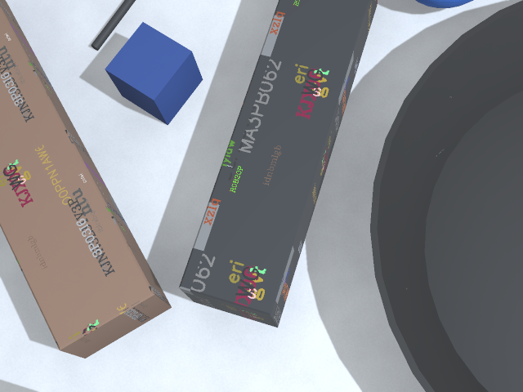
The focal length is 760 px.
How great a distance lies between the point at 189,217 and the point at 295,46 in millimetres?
99

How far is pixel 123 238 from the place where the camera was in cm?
34.5

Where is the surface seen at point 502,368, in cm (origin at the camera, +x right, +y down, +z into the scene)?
(10.8, 7.8, 34.3)

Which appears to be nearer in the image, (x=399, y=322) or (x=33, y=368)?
(x=399, y=322)

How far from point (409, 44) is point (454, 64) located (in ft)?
0.175

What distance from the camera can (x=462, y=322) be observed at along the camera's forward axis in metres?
0.351

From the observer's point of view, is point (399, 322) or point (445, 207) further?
point (445, 207)

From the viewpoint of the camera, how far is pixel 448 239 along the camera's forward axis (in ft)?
1.191

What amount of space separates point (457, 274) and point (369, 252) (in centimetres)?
4.2

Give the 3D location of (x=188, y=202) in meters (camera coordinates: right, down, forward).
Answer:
(-0.037, 0.003, 0.386)

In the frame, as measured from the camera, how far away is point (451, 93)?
1.179ft

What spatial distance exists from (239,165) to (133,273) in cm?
6.8

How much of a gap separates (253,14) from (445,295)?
0.593 ft

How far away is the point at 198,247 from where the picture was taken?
339 millimetres

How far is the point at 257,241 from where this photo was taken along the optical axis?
337mm

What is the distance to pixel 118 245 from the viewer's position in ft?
1.129

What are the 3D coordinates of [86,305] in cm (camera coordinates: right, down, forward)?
(-7.7, 4.8, 33.7)

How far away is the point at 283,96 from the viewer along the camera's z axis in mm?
357

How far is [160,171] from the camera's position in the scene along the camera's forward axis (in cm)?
39.3

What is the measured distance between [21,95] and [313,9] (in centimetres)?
14.8
